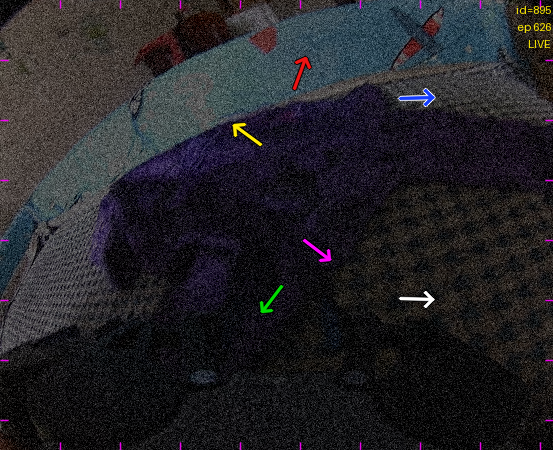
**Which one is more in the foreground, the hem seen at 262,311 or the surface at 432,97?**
hem seen at 262,311

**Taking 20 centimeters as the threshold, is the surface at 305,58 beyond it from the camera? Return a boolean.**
True

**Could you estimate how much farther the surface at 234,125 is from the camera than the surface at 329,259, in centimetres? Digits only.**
15

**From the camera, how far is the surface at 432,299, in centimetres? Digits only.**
14

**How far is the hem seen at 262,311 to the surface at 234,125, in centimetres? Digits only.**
27

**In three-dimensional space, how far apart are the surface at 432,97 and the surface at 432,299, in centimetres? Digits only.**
31

